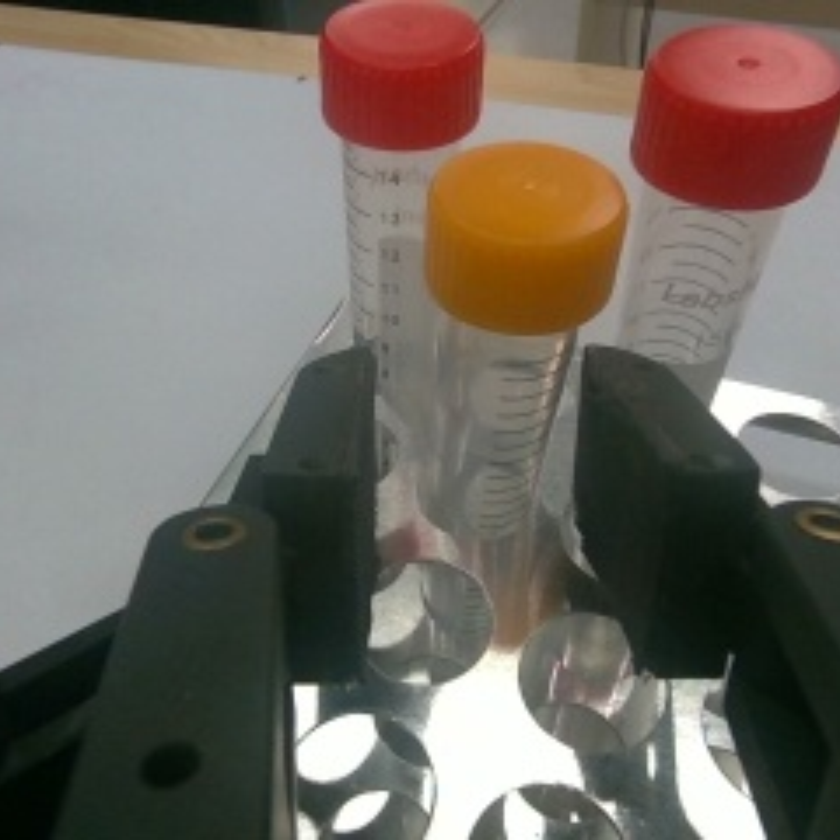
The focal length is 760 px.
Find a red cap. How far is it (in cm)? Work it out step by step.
Location: (747, 89)
Opposite edges: (643, 97), (835, 136)
Span in the image = sqrt((835 - 643)^2 + (136 - 97)^2) = 196 px
Actual span ≈ 2.0 cm
Depth = focal length * actual span / span in the image = 760 * 2.0 / 196 = 7.8 cm
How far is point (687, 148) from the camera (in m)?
0.079
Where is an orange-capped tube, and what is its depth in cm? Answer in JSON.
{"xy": [523, 236], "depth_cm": 7.2}
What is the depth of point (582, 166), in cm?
7.9
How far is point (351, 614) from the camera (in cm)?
8.1
